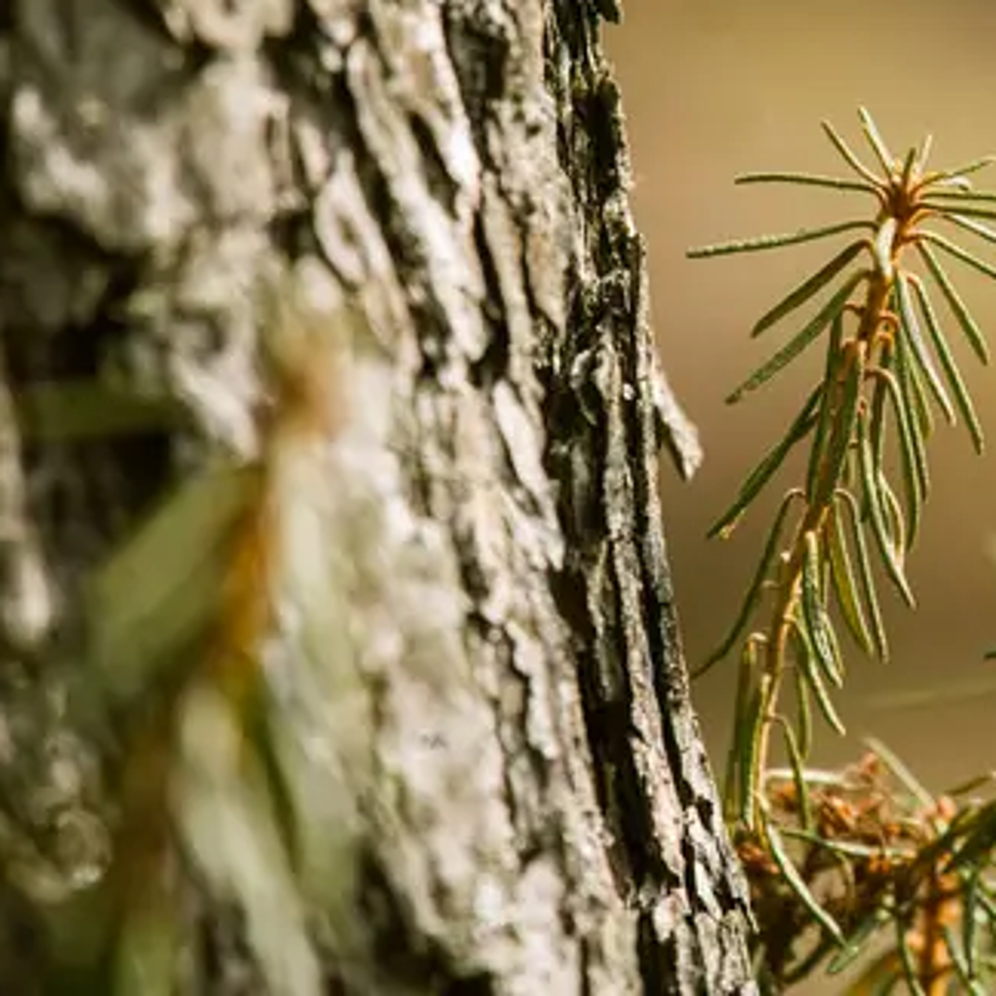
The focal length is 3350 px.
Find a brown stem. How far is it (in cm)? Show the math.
Position in the image: (816, 517)
Opposite edges: (760, 800), (889, 272)
Apparent span = √((889 − 760)² + (800 − 272)²) = 544 px
True span ≈ 7.0 cm
Depth = focal length × true span / apparent span = 3350 × 7.0 / 544 = 43.1 cm
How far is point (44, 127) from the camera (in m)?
0.36
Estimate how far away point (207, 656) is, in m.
0.33
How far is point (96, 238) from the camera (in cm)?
35.7
